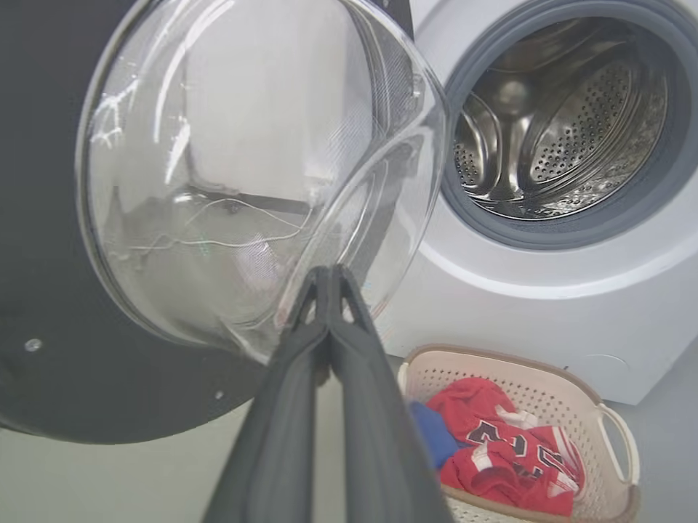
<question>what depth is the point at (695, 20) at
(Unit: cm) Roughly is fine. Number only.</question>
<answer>37</answer>
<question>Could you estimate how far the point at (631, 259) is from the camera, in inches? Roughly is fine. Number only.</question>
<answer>21</answer>
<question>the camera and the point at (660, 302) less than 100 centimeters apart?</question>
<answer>yes</answer>
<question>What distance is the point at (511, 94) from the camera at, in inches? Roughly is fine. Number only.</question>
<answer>31</answer>
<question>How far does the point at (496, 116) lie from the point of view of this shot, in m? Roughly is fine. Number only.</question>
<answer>0.80</answer>
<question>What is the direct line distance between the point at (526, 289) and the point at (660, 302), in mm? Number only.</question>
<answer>196</answer>
